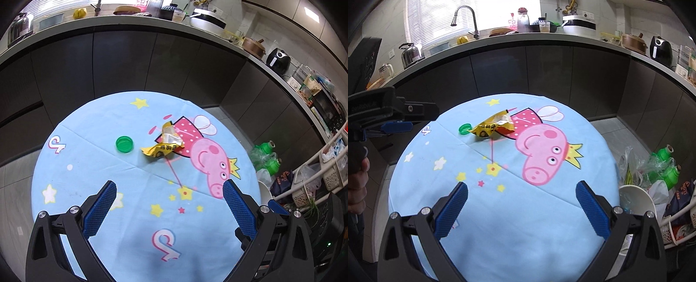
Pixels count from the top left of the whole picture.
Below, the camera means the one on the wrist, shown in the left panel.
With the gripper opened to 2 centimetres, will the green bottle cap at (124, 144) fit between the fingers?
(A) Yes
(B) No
B
